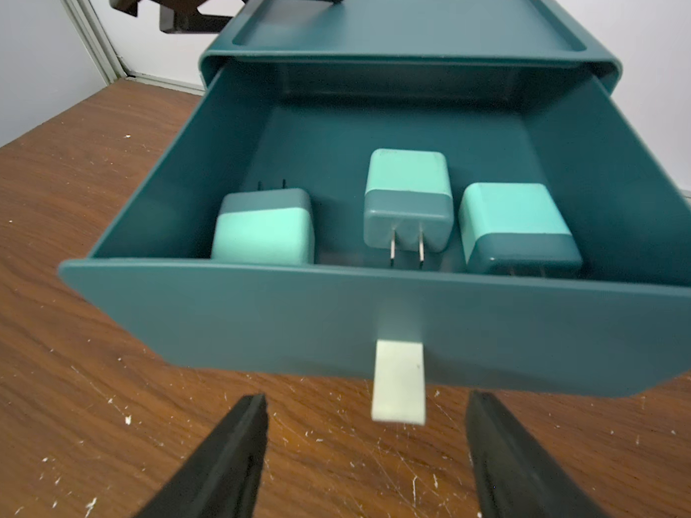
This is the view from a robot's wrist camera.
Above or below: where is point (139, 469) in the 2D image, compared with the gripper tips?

below

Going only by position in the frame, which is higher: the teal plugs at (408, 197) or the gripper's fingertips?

the teal plugs at (408, 197)

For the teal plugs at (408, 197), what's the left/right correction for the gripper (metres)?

0.022 m to the right

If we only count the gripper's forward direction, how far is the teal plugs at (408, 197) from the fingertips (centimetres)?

approx. 8.1 cm

